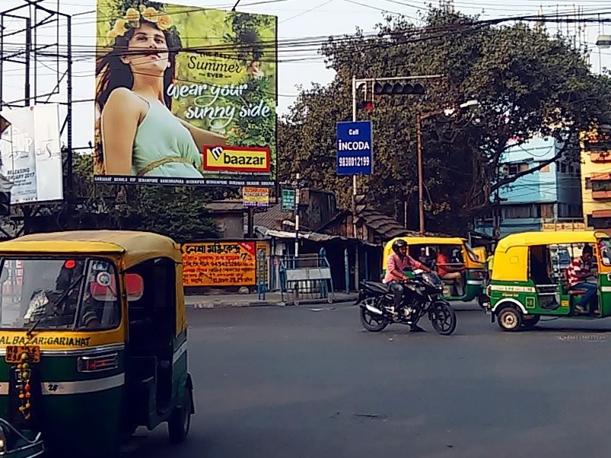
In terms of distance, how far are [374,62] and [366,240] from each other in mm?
8487

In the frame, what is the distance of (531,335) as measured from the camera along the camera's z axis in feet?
59.8

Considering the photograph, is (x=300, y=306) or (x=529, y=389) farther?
(x=300, y=306)

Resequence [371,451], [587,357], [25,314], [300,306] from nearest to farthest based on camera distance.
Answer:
1. [25,314]
2. [371,451]
3. [587,357]
4. [300,306]

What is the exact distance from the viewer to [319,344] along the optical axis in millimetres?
17275

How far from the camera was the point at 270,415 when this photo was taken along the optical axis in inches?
408

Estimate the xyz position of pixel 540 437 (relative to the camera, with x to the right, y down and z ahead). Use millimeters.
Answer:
(2074, 1833, 8860)

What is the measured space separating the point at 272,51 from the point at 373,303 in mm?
15295

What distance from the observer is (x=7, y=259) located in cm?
716

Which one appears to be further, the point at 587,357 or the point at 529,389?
the point at 587,357

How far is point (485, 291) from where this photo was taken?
24.5 metres

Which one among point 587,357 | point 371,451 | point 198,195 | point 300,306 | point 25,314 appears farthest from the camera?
point 198,195

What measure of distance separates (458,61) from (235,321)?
22425 mm

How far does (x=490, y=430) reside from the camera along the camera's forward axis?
921cm

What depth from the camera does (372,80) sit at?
32.8 metres

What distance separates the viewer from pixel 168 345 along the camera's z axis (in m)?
8.45

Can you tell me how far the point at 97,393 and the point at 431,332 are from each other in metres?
13.0

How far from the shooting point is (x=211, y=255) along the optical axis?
107ft

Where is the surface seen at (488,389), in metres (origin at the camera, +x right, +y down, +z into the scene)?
(2.12, 1.87, 11.65)

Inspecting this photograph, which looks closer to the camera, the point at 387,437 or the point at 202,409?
the point at 387,437

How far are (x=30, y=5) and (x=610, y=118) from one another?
976 inches

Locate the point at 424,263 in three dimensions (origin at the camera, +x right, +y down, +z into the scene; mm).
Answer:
(2959, 860, 24907)

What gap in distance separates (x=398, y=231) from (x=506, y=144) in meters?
7.85
